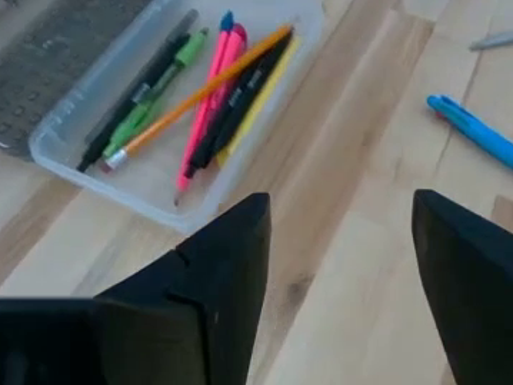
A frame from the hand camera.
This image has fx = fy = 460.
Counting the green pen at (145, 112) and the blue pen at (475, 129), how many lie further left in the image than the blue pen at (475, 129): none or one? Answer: One.
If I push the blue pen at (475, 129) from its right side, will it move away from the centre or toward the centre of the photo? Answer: Toward the centre.
